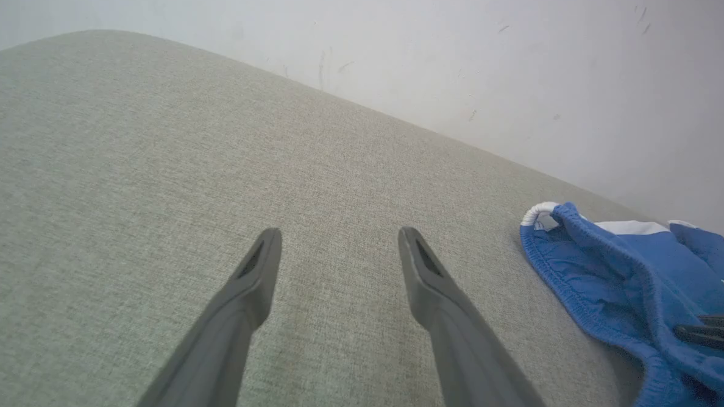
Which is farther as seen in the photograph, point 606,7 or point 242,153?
point 606,7

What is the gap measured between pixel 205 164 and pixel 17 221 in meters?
0.093

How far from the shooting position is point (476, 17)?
0.410m

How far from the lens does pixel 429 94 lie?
1.609 ft

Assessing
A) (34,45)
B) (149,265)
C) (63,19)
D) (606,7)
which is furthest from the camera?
(63,19)

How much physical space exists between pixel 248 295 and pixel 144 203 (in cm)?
12.2

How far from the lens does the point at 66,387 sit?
0.327 feet

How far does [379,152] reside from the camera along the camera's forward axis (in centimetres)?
26.8

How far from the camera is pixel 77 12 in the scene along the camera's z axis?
0.458m

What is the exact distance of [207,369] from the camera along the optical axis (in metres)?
0.059

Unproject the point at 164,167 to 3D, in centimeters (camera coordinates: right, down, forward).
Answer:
(-12.1, -2.2, 17.8)

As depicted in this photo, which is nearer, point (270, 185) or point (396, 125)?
point (270, 185)

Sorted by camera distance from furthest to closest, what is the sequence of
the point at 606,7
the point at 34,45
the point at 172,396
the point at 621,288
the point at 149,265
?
1. the point at 606,7
2. the point at 34,45
3. the point at 621,288
4. the point at 149,265
5. the point at 172,396

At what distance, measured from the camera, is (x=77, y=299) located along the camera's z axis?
118mm

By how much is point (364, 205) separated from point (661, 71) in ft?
1.709

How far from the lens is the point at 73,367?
10.4cm

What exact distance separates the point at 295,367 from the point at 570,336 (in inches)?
6.35

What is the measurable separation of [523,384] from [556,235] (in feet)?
0.645

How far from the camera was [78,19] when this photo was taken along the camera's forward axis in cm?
46.6

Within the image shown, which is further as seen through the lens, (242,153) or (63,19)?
(63,19)

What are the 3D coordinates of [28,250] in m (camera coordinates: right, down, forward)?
(-0.150, 0.021, 0.124)

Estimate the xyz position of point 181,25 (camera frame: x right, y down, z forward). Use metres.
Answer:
(-0.293, -0.288, 0.459)

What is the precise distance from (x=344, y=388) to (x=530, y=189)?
0.915 feet
